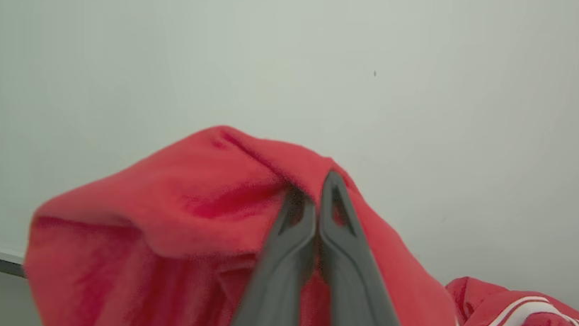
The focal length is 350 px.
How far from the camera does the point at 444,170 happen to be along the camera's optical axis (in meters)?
0.593

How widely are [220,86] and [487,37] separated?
0.454 meters

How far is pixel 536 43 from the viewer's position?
49.9cm

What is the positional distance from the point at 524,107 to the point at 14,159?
100.4cm

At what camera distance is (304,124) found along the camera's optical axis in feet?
2.026

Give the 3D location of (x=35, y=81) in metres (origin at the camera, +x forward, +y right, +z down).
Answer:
(0.694, -0.492, -0.157)

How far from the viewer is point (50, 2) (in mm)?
637

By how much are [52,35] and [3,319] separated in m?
0.601

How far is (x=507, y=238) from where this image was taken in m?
0.610

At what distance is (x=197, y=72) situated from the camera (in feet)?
2.052

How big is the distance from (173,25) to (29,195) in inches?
20.22

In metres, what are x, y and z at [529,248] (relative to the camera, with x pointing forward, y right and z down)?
(0.608, 0.454, 0.163)

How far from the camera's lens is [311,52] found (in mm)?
576

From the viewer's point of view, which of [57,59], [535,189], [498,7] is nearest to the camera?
[498,7]

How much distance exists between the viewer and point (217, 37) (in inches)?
23.56

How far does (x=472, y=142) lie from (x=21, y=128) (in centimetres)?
87.9

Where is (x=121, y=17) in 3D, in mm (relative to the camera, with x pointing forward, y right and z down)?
(620, -294, -255)

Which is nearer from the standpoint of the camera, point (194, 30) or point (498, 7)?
point (498, 7)

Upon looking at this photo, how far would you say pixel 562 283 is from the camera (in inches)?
24.31

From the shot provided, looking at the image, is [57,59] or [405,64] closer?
[405,64]

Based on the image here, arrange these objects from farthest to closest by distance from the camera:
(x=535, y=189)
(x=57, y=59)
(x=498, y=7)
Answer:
(x=57, y=59)
(x=535, y=189)
(x=498, y=7)

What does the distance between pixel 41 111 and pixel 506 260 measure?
960 millimetres

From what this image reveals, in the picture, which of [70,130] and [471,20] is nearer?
[471,20]
